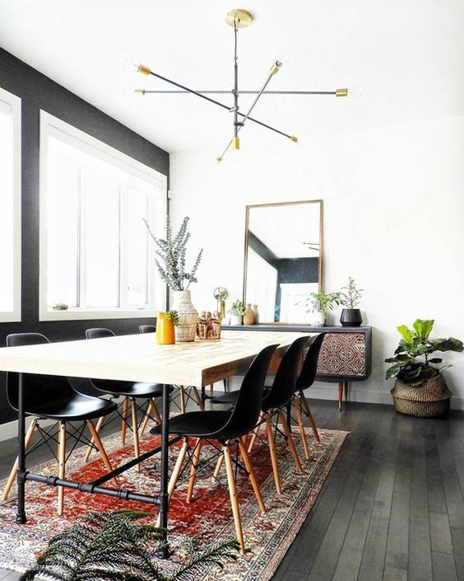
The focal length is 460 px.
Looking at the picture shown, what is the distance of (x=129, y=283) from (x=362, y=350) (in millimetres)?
2706

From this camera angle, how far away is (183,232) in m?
2.78

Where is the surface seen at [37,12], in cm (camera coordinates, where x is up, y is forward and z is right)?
(185, 308, -130)

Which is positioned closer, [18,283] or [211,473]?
[211,473]

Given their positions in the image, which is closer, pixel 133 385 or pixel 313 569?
pixel 313 569

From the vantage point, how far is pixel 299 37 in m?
3.30

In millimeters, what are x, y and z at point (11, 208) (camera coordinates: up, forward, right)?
(632, 3572, -1709)

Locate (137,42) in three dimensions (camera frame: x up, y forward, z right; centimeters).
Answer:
(184, 342, -70)

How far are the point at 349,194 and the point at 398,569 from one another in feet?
13.4

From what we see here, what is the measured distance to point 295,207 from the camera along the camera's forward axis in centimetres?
544

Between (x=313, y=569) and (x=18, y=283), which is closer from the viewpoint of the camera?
(x=313, y=569)

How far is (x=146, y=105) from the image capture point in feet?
14.8

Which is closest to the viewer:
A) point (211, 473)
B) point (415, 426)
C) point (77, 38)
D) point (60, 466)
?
point (60, 466)

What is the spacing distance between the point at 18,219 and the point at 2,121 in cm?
77

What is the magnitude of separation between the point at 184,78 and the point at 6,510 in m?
3.43

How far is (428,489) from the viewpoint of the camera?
2.59 meters

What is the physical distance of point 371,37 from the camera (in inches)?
129

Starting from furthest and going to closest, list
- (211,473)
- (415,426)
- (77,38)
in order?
(415,426) → (77,38) → (211,473)

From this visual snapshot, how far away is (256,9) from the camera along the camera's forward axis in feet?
9.76

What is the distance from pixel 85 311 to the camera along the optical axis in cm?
441

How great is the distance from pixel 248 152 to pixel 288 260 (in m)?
1.44

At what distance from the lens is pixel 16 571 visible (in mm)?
1778

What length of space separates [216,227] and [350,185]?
1.70m
